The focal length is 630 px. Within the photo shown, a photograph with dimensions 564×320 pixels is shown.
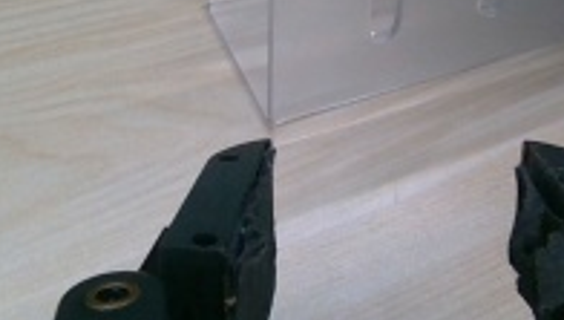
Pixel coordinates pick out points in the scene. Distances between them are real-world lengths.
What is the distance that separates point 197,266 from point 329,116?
0.434 feet

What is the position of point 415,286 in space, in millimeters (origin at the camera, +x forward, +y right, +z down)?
(166, 36, 34)

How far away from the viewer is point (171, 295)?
7.6cm

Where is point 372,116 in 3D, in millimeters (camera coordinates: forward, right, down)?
(202, 30, -14)

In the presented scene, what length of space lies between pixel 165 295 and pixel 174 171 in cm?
11.7

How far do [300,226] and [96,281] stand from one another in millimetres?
106

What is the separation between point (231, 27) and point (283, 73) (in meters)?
0.056

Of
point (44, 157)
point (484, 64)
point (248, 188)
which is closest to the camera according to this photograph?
point (248, 188)

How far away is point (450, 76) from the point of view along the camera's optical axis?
21.4 cm

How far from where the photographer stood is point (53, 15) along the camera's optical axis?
22.8 centimetres

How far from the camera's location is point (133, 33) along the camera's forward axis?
22.4 centimetres

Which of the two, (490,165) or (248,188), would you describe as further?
(490,165)

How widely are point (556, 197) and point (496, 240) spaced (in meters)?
0.090

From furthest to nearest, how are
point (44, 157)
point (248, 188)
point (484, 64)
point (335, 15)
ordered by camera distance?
point (484, 64) > point (44, 157) > point (335, 15) > point (248, 188)

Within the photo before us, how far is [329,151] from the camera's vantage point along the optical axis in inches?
7.64

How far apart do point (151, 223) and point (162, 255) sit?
0.342 ft

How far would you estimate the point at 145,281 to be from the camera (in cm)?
7.5

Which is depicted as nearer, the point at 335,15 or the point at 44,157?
the point at 335,15

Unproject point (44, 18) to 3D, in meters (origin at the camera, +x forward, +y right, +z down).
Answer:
(0.227, -0.083, -0.050)

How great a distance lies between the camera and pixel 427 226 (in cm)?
17.8

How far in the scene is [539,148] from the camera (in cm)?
10.0

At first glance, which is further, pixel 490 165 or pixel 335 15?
pixel 490 165

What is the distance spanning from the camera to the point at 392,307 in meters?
0.162
